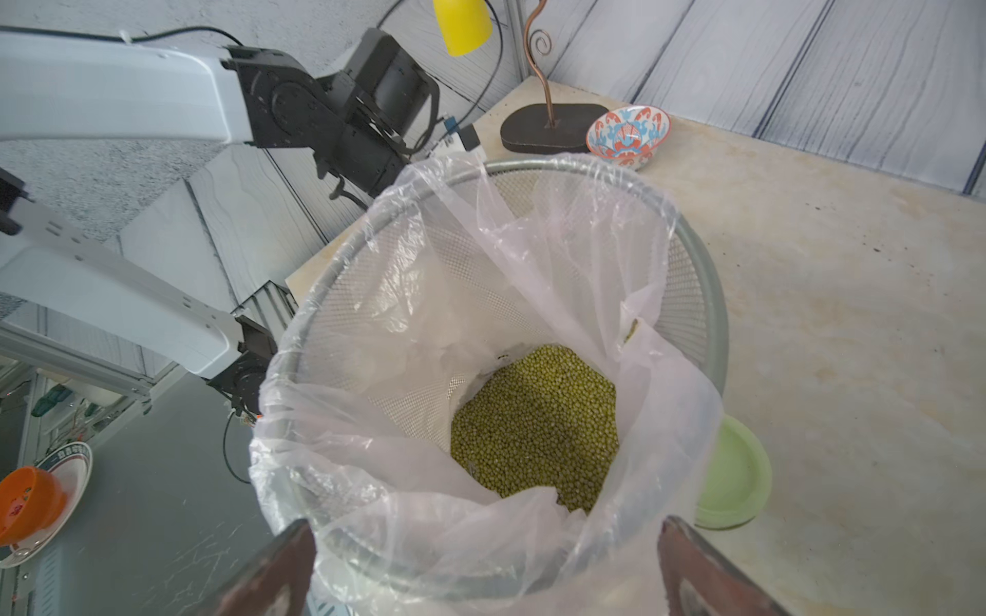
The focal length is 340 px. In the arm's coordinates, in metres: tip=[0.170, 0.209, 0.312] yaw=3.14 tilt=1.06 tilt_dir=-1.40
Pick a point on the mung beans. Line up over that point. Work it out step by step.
Mung beans: pixel (538, 427)
Going straight down, the gripper lands at: (523, 536)
Gap right in the picture ≈ -0.024 m, ignoring height (the point only appears right of the landing spot because of the viewpoint)
Gap up in the picture ≈ 0.105 m
Picture right, in the arm's axes = (cos(yaw), sin(yaw)) = (cos(3.14), sin(3.14)) = (-1.000, 0.002)
Picture up, in the arm's axes = (-sin(yaw), cos(yaw)) = (-0.002, -1.000)
Move = gap right × picture right + gap up × picture up = -0.024 × (-1.000, 0.002) + 0.105 × (-0.002, -1.000) = (0.024, -0.105) m
New position = tip + move = (0.170, 0.209) + (0.024, -0.105) = (0.194, 0.104) m
Distance to move = √(0.024² + (-0.105)²) = 0.108 m
Lined up before moving (within 0.02 m)? 0.108 ≥ 0.02, so no
